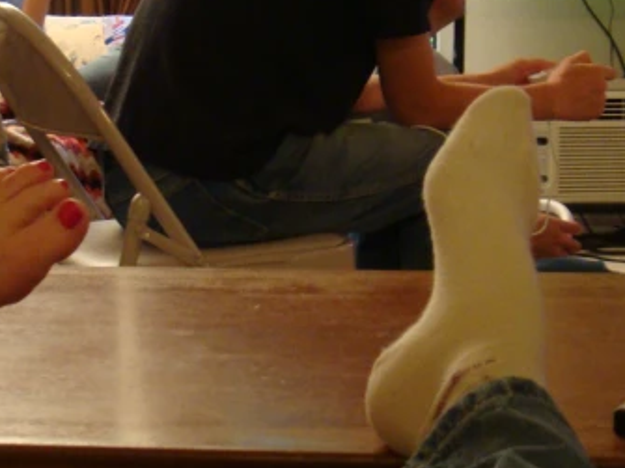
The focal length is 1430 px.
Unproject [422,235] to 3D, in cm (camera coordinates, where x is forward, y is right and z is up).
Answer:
(212, 16, 0)

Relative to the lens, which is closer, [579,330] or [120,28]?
[579,330]

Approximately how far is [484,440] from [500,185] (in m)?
0.25

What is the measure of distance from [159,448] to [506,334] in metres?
0.21

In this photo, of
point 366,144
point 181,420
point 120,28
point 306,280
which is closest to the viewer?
point 181,420

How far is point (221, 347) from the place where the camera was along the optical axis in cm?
107

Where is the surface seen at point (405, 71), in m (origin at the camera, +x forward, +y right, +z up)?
(2.12, 0.14, 0.24)

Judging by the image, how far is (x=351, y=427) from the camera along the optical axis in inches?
34.6

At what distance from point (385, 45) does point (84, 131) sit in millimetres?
458

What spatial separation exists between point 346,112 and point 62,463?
1344 millimetres

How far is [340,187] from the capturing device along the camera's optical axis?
2031 millimetres

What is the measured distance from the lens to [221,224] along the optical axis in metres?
2.07

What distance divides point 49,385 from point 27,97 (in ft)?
3.93

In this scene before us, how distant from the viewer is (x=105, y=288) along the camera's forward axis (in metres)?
1.28

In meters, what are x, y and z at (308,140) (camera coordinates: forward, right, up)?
(2.04, -0.01, 0.13)

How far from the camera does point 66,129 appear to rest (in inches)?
81.0

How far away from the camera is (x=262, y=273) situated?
53.0 inches

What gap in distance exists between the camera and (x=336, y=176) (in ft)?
6.66

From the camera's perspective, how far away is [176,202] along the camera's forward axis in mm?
2044

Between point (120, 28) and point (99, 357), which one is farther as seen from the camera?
point (120, 28)

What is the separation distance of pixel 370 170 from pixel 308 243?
0.14 m

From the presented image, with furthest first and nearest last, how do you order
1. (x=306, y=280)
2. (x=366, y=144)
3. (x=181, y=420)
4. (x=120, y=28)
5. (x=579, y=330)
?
1. (x=120, y=28)
2. (x=366, y=144)
3. (x=306, y=280)
4. (x=579, y=330)
5. (x=181, y=420)

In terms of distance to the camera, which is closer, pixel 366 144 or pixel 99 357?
pixel 99 357
